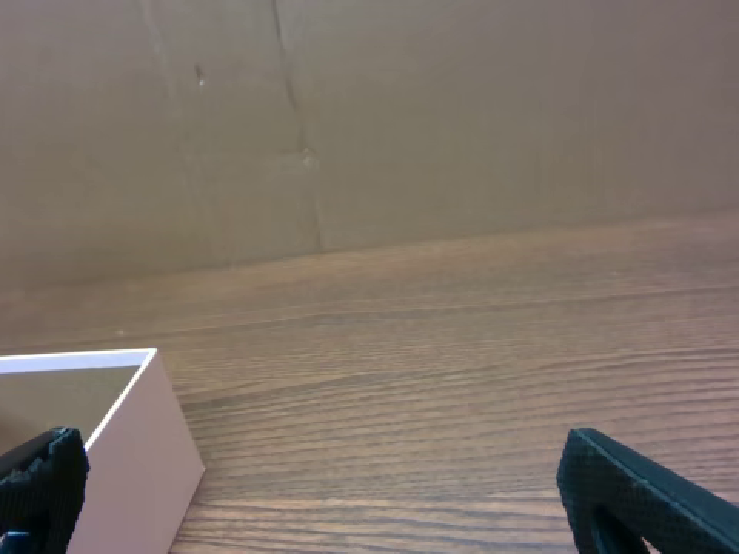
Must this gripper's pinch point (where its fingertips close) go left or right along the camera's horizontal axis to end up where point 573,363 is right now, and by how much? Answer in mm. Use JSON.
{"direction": "right", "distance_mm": 164}

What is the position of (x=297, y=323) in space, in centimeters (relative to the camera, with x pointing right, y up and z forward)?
(-7.3, -4.7, 49.9)

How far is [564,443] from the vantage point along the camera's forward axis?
32.9cm

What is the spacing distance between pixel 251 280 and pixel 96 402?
297mm

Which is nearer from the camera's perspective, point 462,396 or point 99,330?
point 462,396

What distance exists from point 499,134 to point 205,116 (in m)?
0.336

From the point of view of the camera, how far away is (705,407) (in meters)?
0.345

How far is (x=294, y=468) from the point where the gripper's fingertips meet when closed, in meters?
0.260

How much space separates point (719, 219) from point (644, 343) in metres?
0.269

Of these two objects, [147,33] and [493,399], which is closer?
[493,399]

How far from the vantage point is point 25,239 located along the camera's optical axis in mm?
643

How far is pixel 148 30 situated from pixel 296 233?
284 millimetres

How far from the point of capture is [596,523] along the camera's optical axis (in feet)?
0.288

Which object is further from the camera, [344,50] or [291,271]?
[291,271]

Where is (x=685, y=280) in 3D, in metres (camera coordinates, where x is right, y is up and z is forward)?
(0.284, -0.003, 0.482)

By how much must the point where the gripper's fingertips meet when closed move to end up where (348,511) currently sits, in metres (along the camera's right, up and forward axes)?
(-0.003, -0.106, 0.205)

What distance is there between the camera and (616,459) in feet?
0.271

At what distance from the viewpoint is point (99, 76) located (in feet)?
1.786

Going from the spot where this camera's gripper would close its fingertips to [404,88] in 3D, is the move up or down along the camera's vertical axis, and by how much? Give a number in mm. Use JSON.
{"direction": "up", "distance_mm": 240}

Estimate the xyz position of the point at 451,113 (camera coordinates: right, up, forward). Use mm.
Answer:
(89, 181, 561)

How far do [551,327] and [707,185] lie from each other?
0.994 feet

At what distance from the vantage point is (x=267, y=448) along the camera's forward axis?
0.352 meters

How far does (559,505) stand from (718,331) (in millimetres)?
218

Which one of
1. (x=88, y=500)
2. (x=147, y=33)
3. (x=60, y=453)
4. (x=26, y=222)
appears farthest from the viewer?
(x=26, y=222)

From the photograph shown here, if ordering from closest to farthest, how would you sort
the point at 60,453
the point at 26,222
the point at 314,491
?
the point at 60,453 → the point at 314,491 → the point at 26,222

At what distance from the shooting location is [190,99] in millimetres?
556

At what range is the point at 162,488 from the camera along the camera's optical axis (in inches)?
11.10
